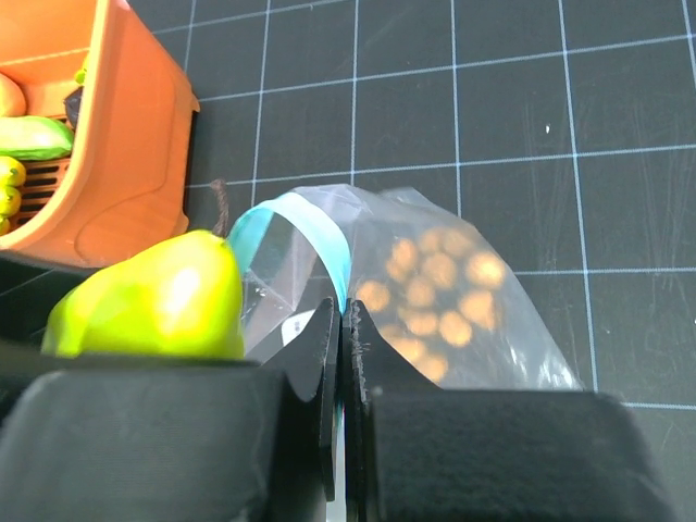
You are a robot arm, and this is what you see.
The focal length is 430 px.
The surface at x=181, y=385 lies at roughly 3 cm from the camera.
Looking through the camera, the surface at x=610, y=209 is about 37 cm away.
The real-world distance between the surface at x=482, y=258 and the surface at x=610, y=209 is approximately 12 cm.
